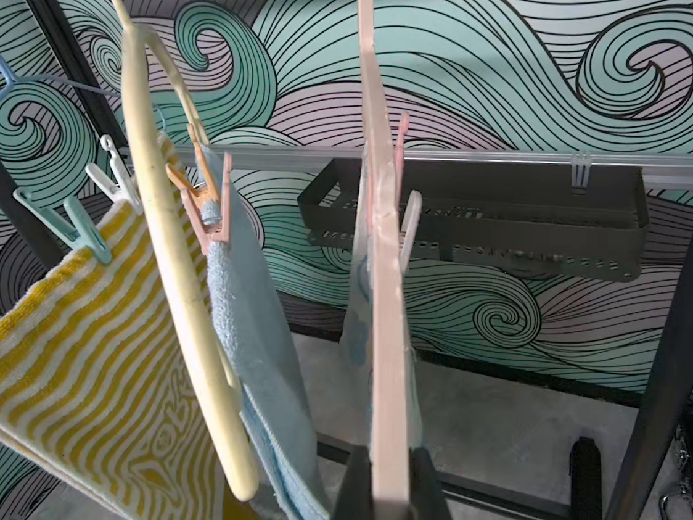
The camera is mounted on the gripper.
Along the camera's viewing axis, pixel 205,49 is 653 millimetres out.
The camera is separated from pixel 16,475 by 782 millimetres.
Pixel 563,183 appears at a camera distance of 491 millimetres.
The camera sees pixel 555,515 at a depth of 535 millimetres.
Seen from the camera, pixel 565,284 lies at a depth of 616 millimetres.
